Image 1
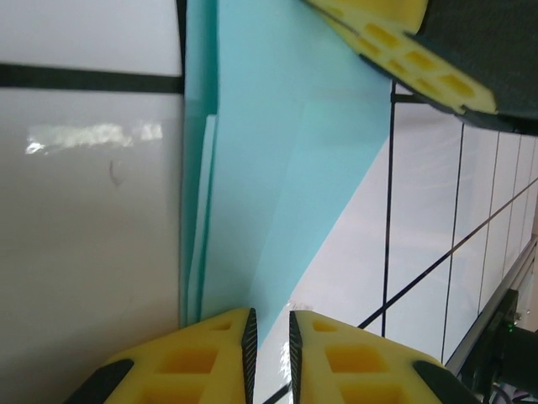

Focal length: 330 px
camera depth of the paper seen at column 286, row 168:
0.101 metres.
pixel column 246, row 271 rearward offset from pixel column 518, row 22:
0.029 metres.
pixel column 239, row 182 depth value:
0.089 metres.
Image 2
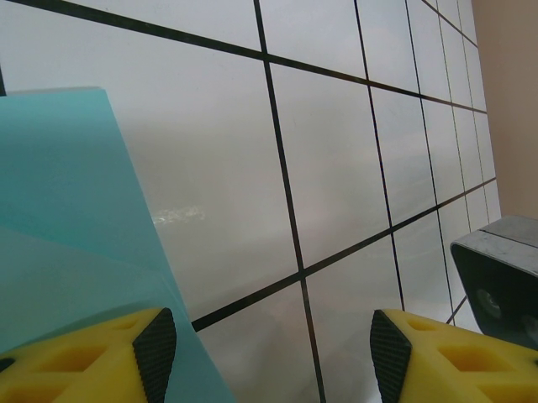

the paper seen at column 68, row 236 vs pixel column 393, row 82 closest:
The paper seen at column 68, row 236.
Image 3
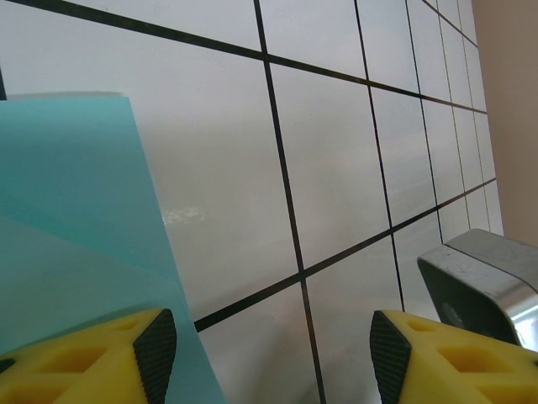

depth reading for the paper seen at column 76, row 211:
0.088 metres.
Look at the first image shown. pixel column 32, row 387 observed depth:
0.061 metres.
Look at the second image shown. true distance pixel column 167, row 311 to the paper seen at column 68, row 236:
0.033 metres.
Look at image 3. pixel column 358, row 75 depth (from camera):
0.211 metres.
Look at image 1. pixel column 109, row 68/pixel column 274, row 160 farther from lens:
Pixel column 274, row 160.
